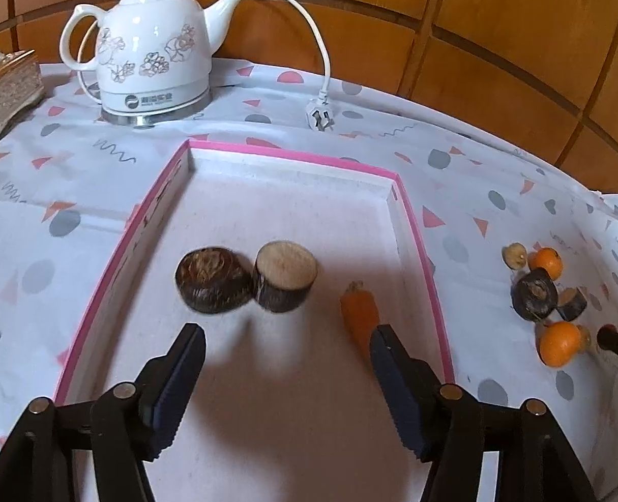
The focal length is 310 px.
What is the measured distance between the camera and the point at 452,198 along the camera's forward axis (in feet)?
1.069

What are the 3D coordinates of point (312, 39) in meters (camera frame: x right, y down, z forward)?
(0.010, -0.310, 0.382)

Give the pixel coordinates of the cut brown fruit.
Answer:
[287, 276]

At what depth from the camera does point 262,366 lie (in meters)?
0.159

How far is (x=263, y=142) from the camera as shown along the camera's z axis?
0.975 feet

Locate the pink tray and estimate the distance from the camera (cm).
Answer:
[421,247], 20.5 cm

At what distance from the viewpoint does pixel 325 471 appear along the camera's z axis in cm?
12.7

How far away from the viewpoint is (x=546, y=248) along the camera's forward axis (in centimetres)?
26.9

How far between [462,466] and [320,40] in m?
0.378

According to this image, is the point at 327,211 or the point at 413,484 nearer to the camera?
the point at 413,484

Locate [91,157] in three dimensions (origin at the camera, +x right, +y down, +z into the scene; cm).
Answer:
(-21.9, -9.5, 24.9)

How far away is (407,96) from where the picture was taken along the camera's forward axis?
44.6 centimetres

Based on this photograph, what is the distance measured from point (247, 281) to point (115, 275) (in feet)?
0.256

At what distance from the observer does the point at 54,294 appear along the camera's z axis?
0.511 ft

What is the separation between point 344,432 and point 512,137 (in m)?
0.574

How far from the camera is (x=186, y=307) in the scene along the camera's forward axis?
172 mm

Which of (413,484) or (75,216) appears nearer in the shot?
(413,484)

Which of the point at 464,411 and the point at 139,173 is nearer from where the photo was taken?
the point at 464,411

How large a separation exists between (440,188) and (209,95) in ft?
1.040
